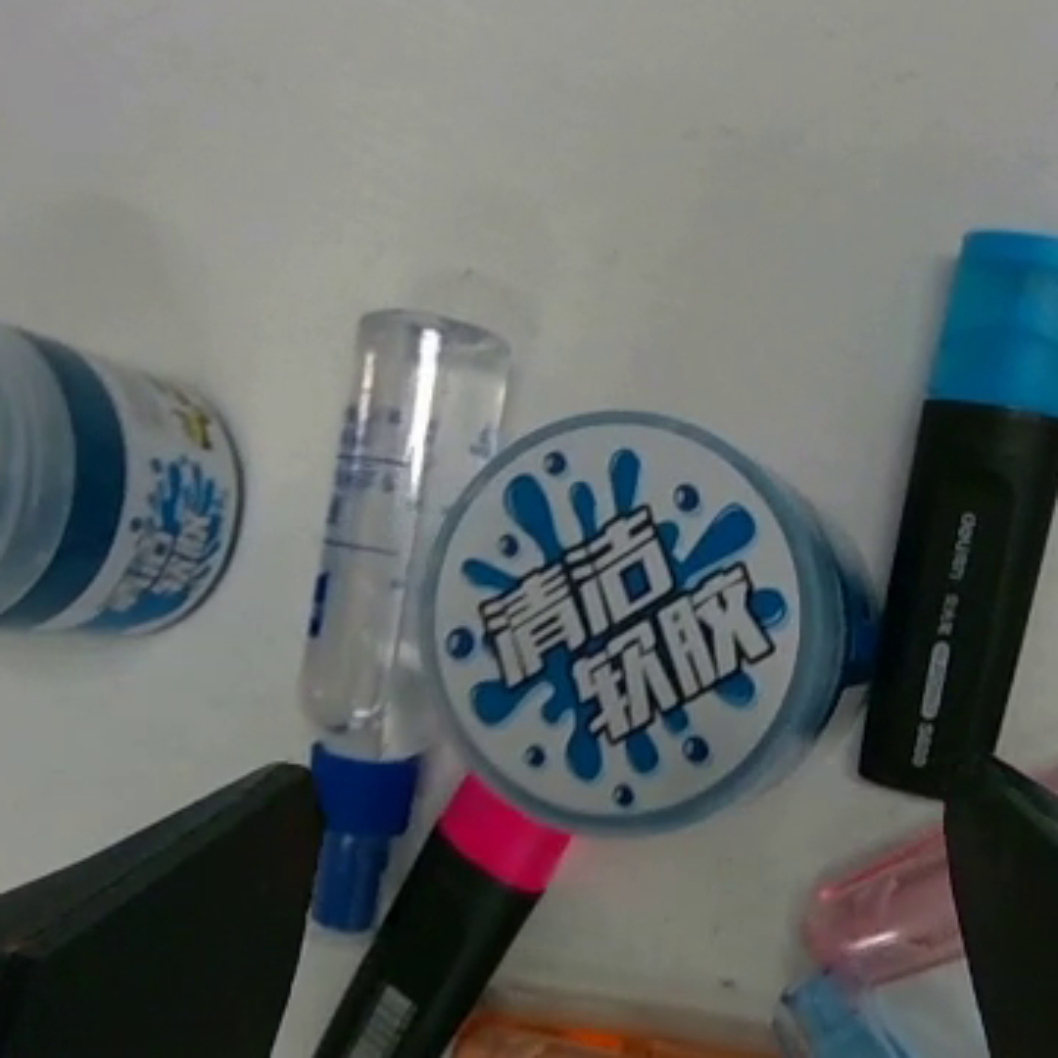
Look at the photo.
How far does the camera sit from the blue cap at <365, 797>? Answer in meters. The blue cap at <365, 797> sits about 0.237 m away.
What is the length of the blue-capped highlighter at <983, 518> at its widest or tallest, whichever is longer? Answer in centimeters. It comes to about 10.4 cm.
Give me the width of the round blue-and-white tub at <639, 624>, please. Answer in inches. It's about 2.5 in across.
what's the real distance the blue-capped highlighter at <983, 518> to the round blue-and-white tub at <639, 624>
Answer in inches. Best guess: 2.9 in.
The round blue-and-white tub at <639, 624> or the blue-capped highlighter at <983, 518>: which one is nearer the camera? The round blue-and-white tub is in front.
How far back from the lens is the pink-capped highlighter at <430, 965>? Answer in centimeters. About 24.0 cm.
